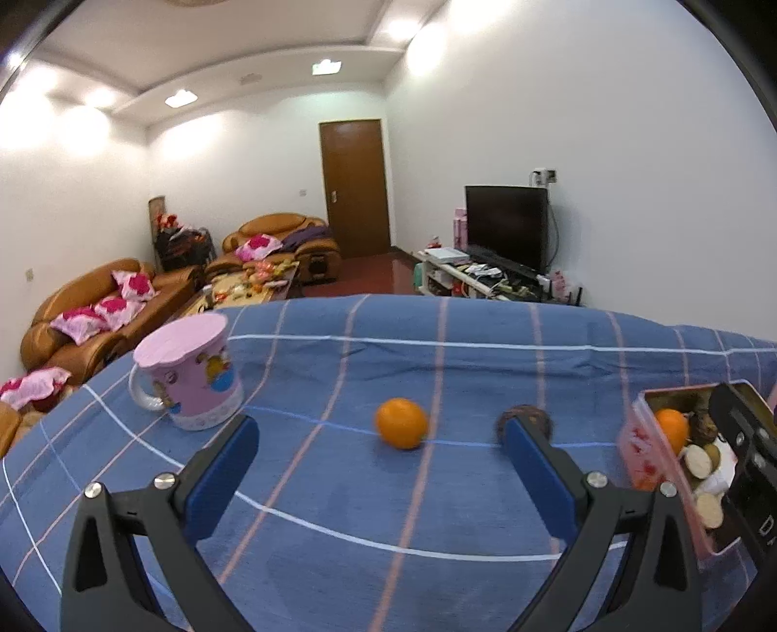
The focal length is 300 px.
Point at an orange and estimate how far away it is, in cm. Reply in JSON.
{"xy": [402, 422], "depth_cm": 20.2}
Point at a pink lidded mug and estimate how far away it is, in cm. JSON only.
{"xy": [192, 372], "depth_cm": 21.0}
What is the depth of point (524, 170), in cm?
141.6
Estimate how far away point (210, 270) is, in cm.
281.8
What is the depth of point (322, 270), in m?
3.165
